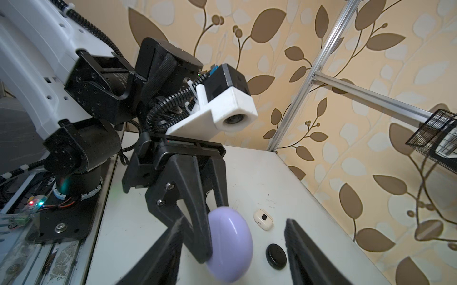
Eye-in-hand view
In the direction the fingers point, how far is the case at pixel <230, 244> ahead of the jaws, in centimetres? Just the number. 1.2
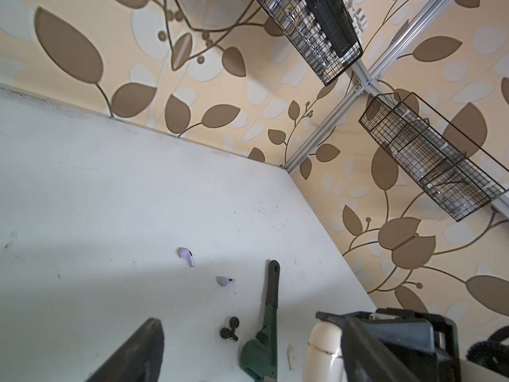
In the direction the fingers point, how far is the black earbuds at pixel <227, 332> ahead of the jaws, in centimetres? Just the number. 15.6
